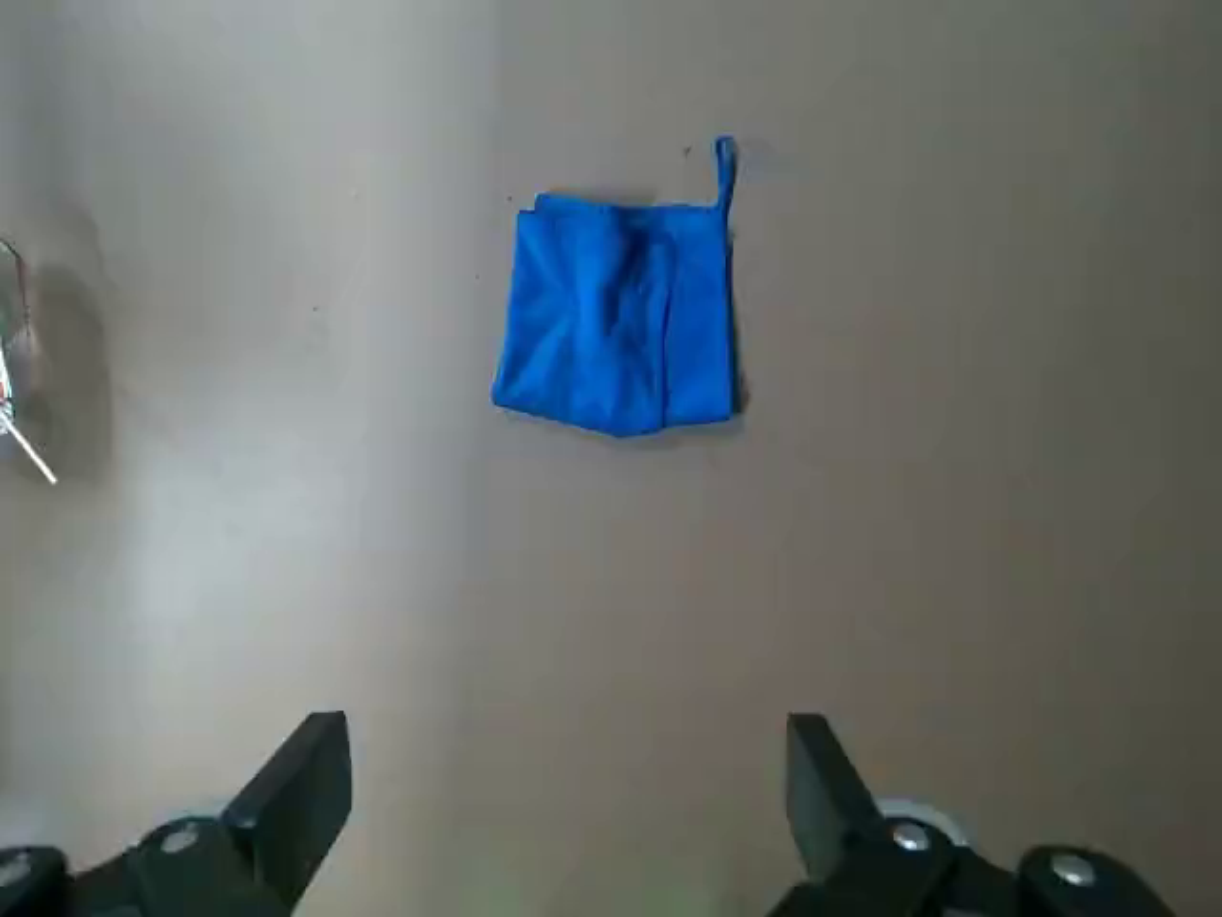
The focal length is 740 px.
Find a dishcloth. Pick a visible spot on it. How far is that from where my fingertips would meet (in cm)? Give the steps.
Where the fingertips would meet: pixel (573, 720), depth ≈ 15.6 cm
Dishcloth: pixel (615, 312), depth ≈ 49.2 cm
Ahead = object depth − fingertip depth = 49.2 − 15.6 = 33.6 cm
Right of the fingertips ≈ 1.0 cm
Down from the fingertips ≈ -15.4 cm
Straight-line distance = √(ahead² + right² + down²) = √(33.6² + 1.0² + (-15.4)²) = 37.0 cm
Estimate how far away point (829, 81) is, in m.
0.481
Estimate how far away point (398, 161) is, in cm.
49.2
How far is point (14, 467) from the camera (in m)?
0.533
